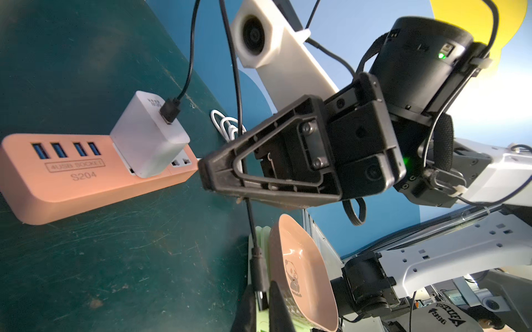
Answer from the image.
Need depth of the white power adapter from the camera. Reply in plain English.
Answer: From where the picture was taken, the white power adapter is about 15.0 cm away.
